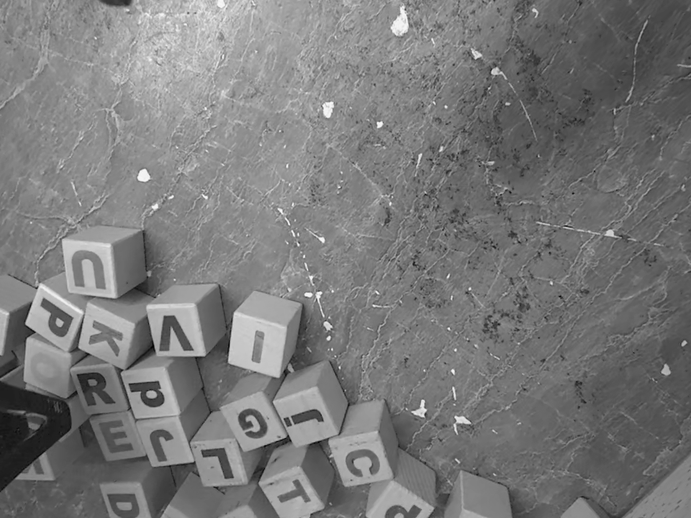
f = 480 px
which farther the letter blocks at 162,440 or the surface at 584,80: the letter blocks at 162,440
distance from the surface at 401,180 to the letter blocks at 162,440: 20.0 centimetres
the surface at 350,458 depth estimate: 27.1 centimetres
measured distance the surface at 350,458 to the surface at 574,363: 13.2 centimetres
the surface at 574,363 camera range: 26.0 centimetres
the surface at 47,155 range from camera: 28.7 centimetres
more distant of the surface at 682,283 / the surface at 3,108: the surface at 3,108
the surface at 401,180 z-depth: 25.0 centimetres
